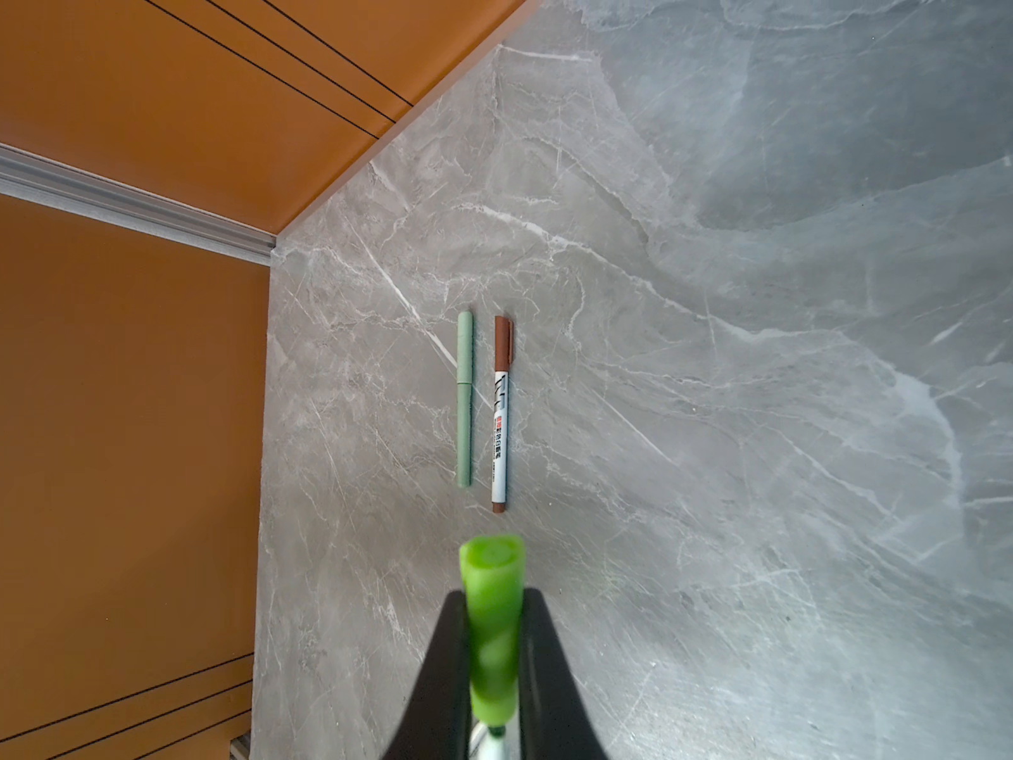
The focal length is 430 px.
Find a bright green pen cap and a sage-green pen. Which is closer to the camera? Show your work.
Bright green pen cap: at (491, 555), depth ~ 8.2 cm
Sage-green pen: at (466, 315), depth ~ 36.3 cm
Depths: 8.2 < 36.3
Closer to the camera: bright green pen cap
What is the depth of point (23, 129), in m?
0.499
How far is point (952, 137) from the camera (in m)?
0.183
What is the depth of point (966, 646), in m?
0.167
